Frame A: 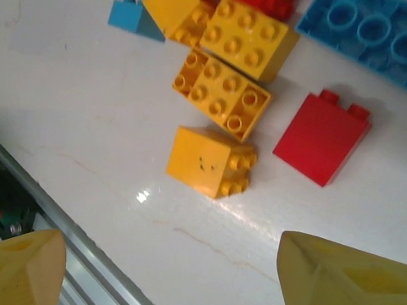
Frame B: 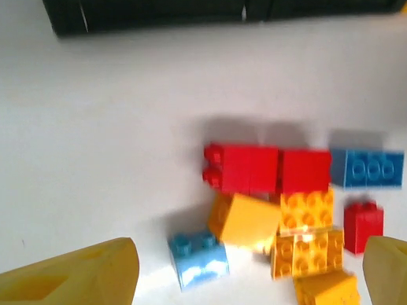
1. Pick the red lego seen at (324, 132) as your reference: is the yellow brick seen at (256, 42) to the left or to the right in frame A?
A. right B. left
B.
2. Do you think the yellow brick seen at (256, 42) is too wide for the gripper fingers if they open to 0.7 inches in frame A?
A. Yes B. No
A.
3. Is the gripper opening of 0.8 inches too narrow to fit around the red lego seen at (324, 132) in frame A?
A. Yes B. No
A.
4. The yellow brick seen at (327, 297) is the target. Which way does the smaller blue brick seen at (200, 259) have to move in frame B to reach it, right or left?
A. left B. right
B.
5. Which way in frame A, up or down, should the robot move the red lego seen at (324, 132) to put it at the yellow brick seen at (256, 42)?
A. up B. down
A.
